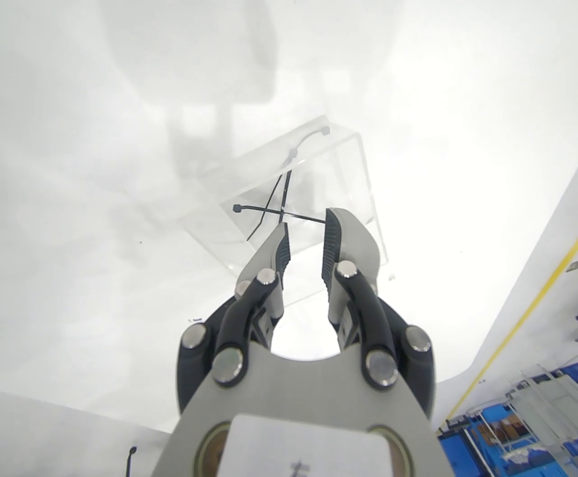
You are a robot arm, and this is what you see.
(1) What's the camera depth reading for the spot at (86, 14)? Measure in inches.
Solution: about 3.2 in
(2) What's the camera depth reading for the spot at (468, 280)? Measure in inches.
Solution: about 10.0 in
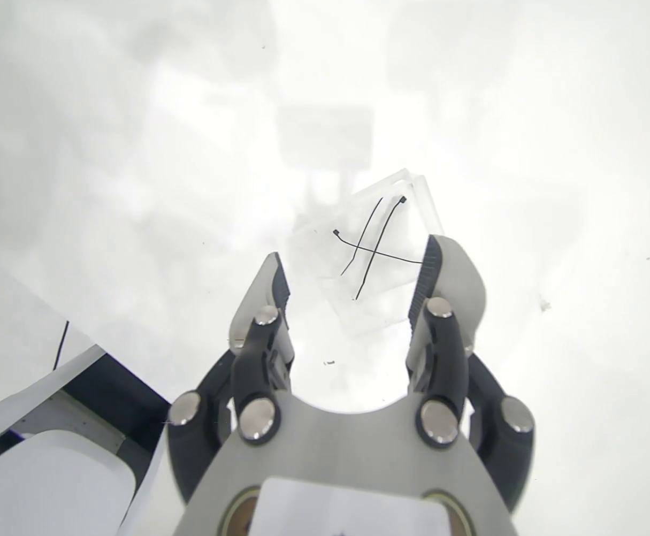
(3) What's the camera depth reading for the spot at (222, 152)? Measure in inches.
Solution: about 7.1 in
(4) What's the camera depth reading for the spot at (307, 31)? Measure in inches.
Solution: about 5.5 in
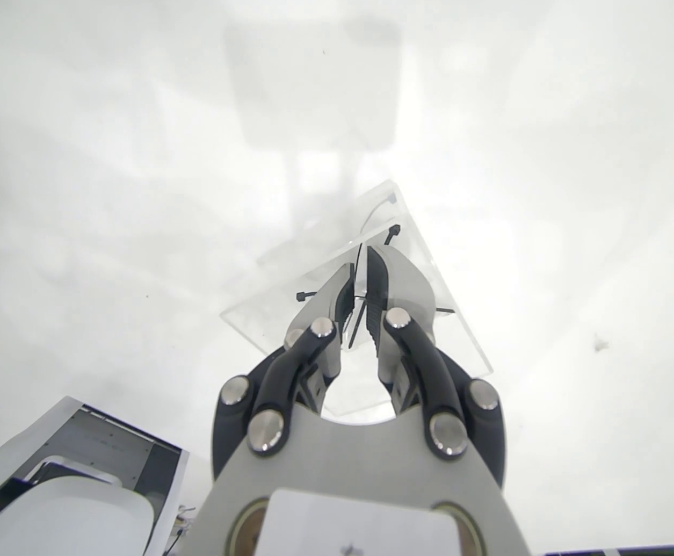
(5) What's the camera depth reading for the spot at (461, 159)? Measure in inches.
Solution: about 3.9 in
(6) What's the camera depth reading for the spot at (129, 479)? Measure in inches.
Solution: about 21.1 in
